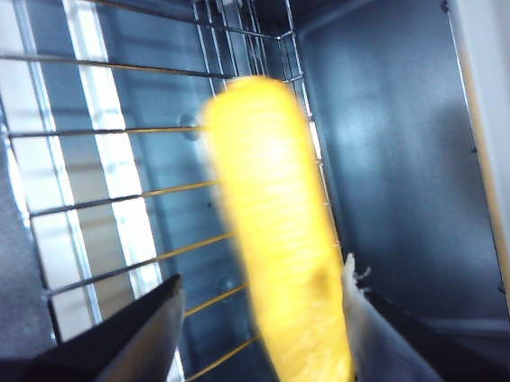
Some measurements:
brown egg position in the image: Not found.
TCP lateral offset to the corn at pixel (x=282, y=263) (centimeters): right by 0.6
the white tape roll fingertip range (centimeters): Not visible.
